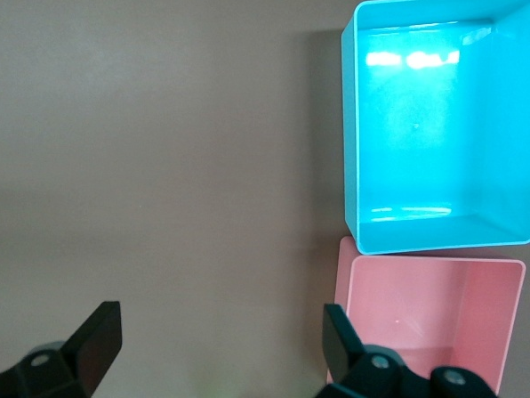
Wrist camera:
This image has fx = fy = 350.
How far apart sideways are the gripper tips and the blue bin at pixel (423, 122), and in what direction?

Right 26.4cm

How far should the end effector advance along its axis to be level with the blue bin at pixel (423, 122)?

33.5cm

